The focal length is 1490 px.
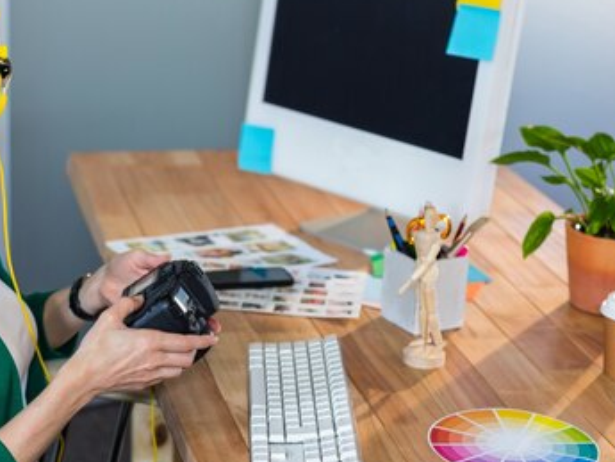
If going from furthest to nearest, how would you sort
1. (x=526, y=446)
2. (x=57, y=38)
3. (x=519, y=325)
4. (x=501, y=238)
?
(x=57, y=38) → (x=501, y=238) → (x=519, y=325) → (x=526, y=446)

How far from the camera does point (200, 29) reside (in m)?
3.41

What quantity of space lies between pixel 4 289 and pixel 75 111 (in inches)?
57.6

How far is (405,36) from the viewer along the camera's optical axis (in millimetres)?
2253

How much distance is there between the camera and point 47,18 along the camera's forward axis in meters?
3.25

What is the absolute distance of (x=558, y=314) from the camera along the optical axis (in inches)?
84.9

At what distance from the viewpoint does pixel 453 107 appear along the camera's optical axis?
7.24 ft

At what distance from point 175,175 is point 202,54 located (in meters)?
0.74

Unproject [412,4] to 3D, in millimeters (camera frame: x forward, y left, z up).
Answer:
(2239, -157, 338)

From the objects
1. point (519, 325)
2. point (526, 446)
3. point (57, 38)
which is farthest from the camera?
point (57, 38)

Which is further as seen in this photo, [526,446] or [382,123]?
[382,123]

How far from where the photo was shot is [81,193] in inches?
105

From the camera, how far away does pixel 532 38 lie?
3.81 m

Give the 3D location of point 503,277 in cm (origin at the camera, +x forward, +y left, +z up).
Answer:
(231, -30, -7)

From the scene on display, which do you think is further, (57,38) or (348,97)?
(57,38)

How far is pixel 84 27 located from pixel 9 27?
0.58 ft

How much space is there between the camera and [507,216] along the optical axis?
2601 mm

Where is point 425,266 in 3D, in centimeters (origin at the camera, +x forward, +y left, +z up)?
(196, -15, -5)

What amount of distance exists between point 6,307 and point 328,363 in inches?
16.7

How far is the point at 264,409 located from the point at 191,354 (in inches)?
4.4

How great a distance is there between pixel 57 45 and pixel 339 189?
1.12 metres

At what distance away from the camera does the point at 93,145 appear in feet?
11.1
